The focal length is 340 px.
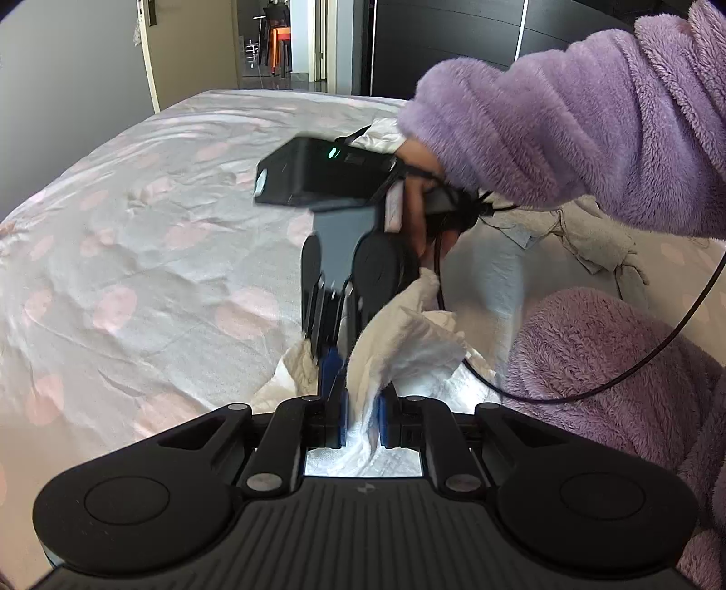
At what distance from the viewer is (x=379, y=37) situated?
1.412m

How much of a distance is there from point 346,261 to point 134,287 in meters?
0.310

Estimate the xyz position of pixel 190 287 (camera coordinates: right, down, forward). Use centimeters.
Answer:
(-20.3, -1.9, 36.2)

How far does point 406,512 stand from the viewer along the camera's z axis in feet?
0.170

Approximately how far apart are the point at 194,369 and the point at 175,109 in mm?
992

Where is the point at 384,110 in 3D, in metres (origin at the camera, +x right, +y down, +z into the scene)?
(0.055, -0.494, 0.767)

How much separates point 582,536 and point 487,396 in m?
0.266

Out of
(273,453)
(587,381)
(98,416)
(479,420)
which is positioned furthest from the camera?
(98,416)

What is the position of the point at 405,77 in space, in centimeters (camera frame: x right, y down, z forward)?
(23.3, -123.1, 153.9)

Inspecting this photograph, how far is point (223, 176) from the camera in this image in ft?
1.710

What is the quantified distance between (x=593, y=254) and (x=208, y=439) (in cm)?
51.9

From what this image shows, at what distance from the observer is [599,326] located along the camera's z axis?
23.5 cm

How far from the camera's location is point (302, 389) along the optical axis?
9.79 inches

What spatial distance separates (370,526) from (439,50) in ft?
6.234

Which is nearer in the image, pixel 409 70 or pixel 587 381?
pixel 587 381

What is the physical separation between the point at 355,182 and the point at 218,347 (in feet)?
0.722

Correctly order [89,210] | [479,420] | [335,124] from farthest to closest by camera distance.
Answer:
1. [335,124]
2. [89,210]
3. [479,420]

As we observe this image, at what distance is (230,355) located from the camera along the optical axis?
307 mm

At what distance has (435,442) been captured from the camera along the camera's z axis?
0.256 ft

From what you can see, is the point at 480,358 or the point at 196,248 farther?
the point at 196,248

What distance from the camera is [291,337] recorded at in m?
0.324

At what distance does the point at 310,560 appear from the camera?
4.0 cm

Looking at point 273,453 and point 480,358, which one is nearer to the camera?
point 273,453
